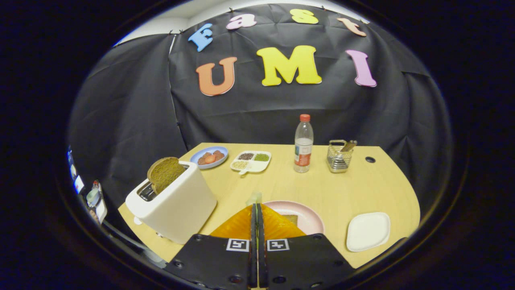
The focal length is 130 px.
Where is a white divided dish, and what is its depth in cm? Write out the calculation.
Location: (250, 162)
Edges: (231, 164), (270, 160)
Span in the image = √((270 - 231)² + (164 - 160)²) = 39 px
Physical span ≈ 17.1 cm
Distance = focal length · physical span / span in the image = 130 · 17.1 / 39 = 57.0 cm
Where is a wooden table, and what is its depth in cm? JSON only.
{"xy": [322, 185], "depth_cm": 38.7}
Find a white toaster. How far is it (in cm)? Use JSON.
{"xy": [177, 205], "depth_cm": 19.7}
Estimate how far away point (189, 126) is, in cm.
91.0
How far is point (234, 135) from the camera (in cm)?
88.8
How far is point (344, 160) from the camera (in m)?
0.408
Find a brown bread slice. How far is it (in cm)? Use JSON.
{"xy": [165, 173], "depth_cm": 21.5}
